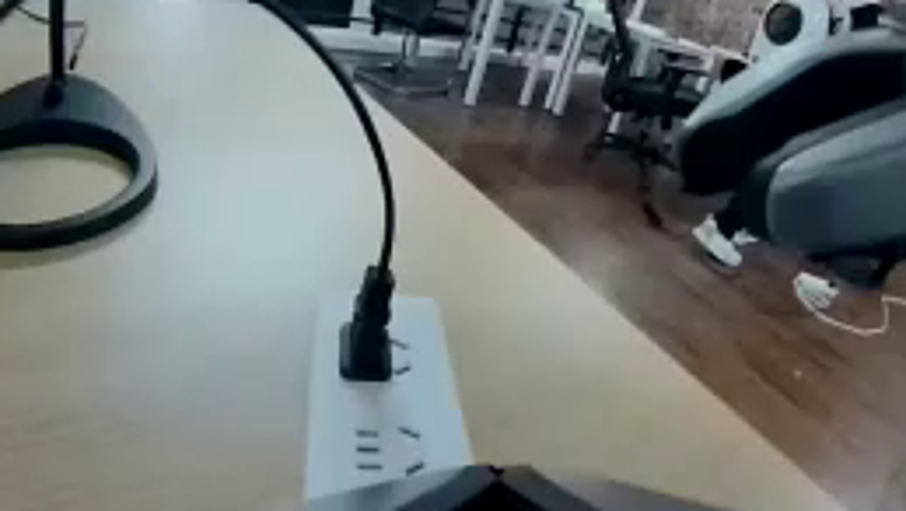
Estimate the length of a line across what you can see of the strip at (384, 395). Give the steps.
True span ≈ 5.5 cm
Edge pixels: (309, 395), (456, 395)
Apparent span = 456 − 309 = 147 px
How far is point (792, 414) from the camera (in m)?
1.390
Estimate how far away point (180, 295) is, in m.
0.241
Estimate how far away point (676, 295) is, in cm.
184.0
